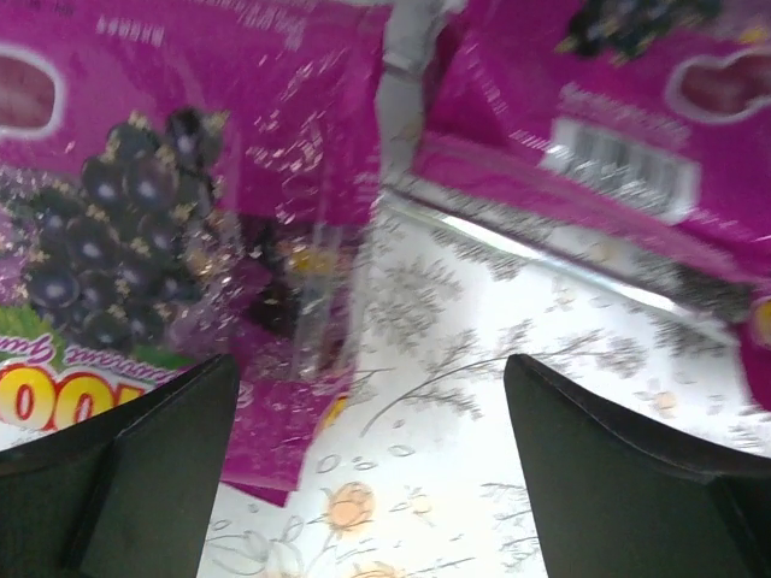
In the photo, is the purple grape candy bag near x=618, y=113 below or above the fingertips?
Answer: In the photo, the purple grape candy bag near x=618, y=113 is above the fingertips.
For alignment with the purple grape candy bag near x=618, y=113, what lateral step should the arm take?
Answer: 7 cm to the right or so.
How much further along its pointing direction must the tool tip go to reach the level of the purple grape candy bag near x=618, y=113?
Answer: 6 cm or so.
